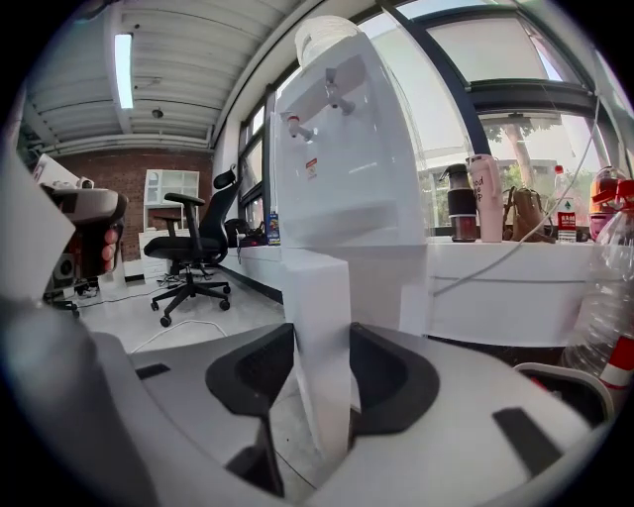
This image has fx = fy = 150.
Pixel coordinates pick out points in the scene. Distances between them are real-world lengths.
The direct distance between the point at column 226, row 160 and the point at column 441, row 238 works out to 268.6cm.
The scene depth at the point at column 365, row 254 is 20.9cm.
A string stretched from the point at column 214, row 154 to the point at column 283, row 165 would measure 333.8cm.
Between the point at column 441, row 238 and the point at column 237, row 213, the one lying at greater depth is the point at column 237, row 213.
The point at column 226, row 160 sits 184.1cm from the camera.
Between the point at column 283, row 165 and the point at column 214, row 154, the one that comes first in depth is the point at column 283, row 165.
